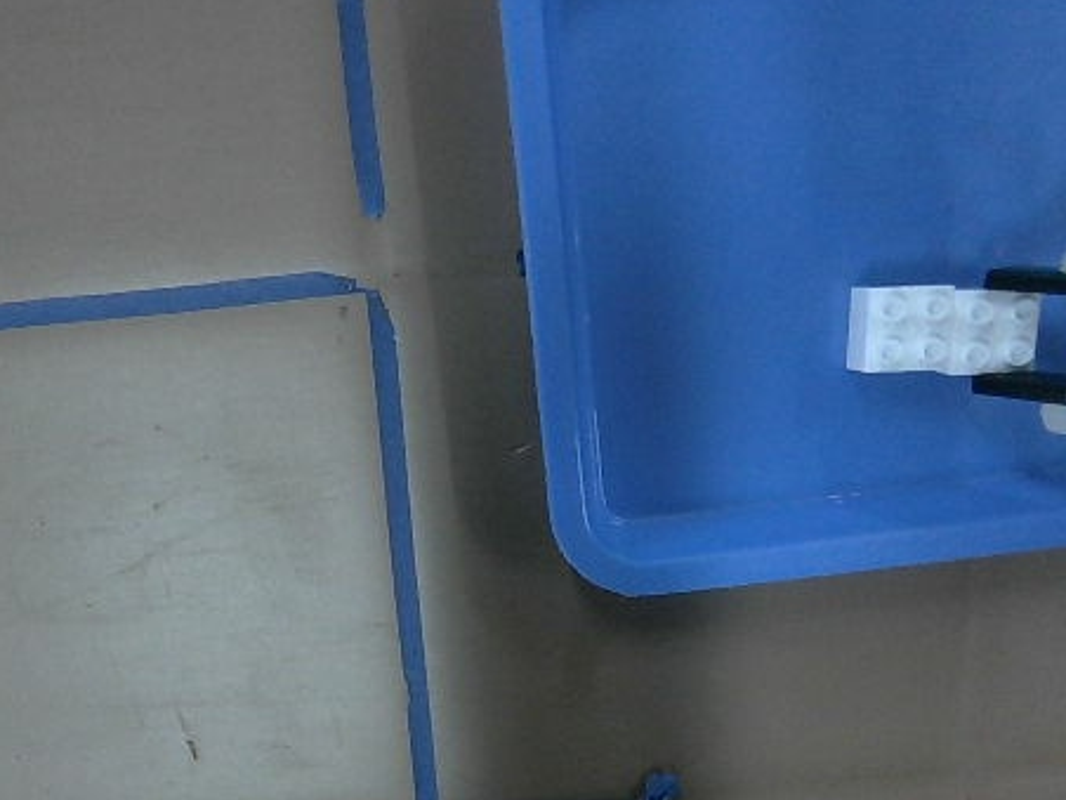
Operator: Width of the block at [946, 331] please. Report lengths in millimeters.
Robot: ~32mm
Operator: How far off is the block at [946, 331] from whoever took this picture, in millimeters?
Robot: ~416mm
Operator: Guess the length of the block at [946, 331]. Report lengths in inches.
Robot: ~3in
